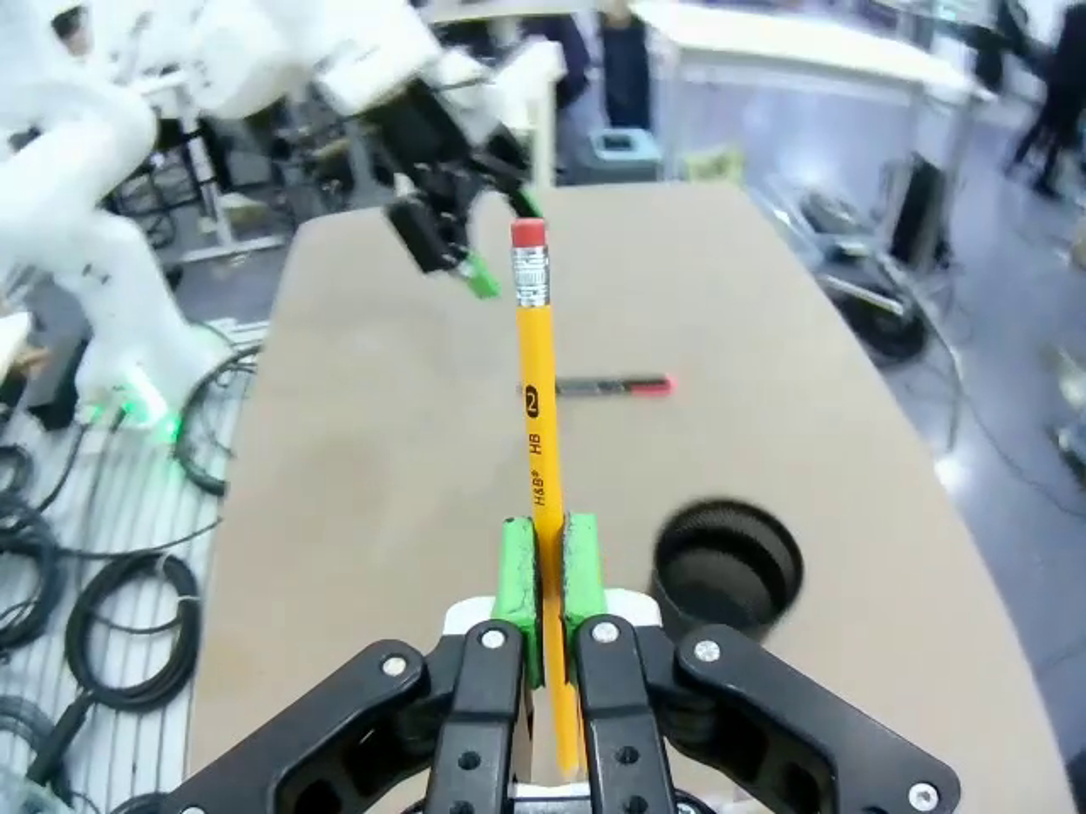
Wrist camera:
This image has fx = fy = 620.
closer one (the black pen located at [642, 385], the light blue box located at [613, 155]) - the black pen
